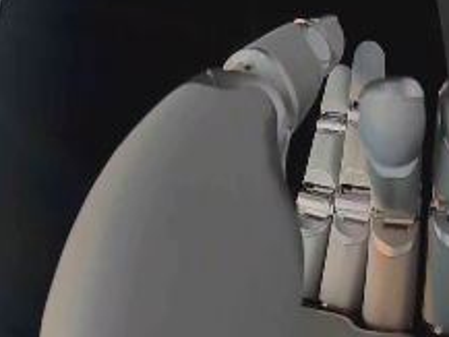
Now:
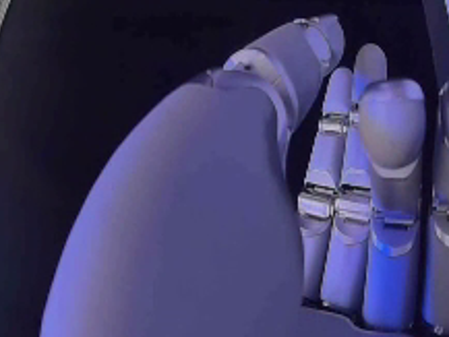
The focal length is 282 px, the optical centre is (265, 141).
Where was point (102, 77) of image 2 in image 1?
[106, 44]
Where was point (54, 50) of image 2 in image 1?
[57, 21]
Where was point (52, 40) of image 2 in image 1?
[54, 11]
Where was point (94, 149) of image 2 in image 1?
[99, 117]
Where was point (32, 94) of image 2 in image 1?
[35, 66]
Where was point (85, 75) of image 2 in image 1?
[89, 43]
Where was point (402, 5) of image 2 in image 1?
out of view
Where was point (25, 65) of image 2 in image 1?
[28, 38]
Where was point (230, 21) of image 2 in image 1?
out of view
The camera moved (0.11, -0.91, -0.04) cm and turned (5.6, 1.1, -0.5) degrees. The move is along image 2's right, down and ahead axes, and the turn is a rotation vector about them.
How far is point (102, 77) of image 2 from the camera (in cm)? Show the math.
Same point in image 1: (106, 44)
Lens distortion: too large to triangulate
Estimated depth ≈ 76.5 cm
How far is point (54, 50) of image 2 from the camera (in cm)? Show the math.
Same point in image 1: (57, 21)
Lens distortion: too large to triangulate
Estimated depth ≈ 83.3 cm
